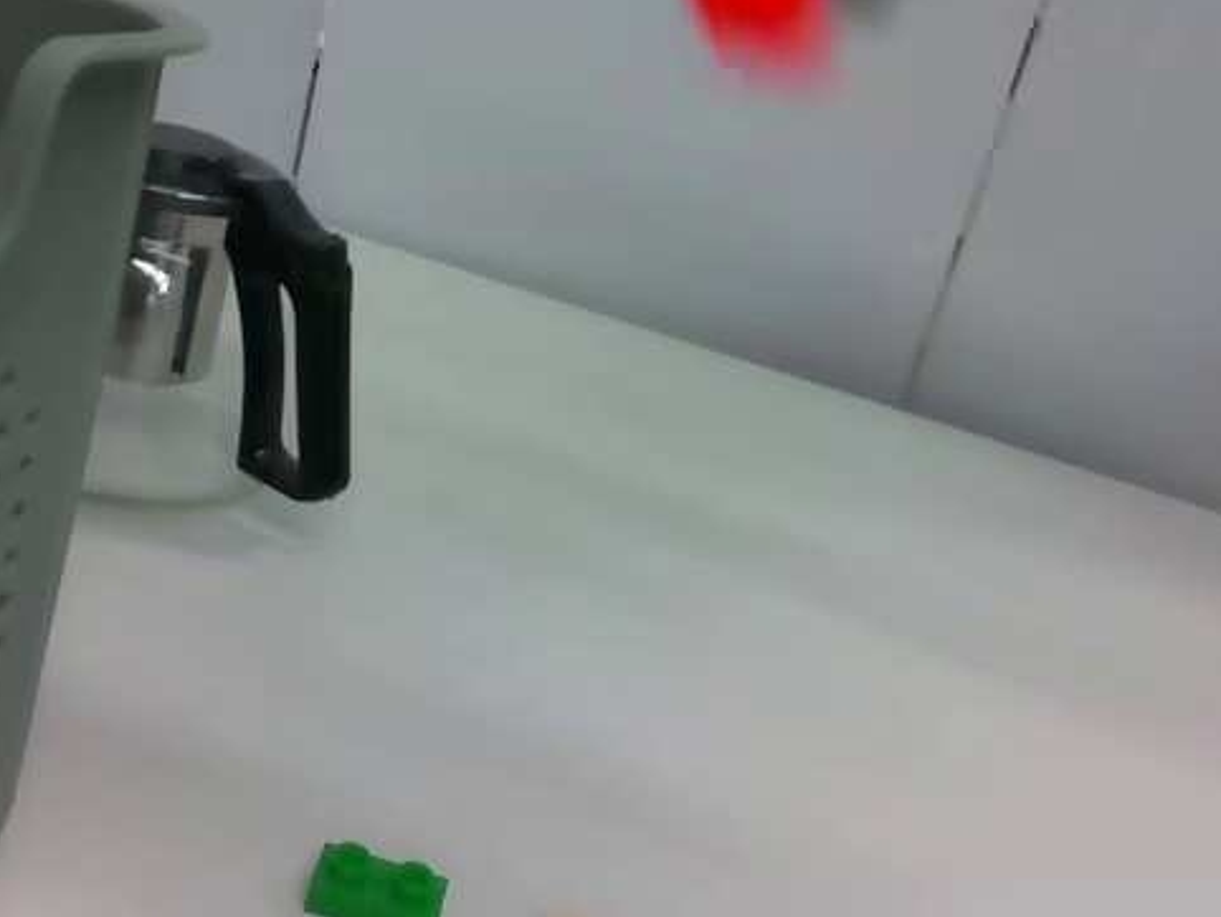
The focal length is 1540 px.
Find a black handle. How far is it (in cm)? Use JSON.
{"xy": [282, 249], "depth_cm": 50.1}
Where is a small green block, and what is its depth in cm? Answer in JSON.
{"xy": [371, 895], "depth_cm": 36.3}
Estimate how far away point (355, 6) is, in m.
0.925
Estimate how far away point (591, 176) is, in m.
0.908
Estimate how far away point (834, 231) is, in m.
0.872
